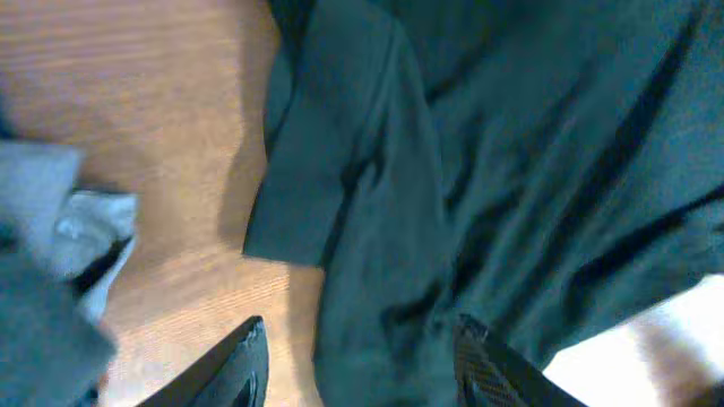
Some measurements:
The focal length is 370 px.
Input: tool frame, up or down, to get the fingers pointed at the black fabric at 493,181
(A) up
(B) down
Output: B
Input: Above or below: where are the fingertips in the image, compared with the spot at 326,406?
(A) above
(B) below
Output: A
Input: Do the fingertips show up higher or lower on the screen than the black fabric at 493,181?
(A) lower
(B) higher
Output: A
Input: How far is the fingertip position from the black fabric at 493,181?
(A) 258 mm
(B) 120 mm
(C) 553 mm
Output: A
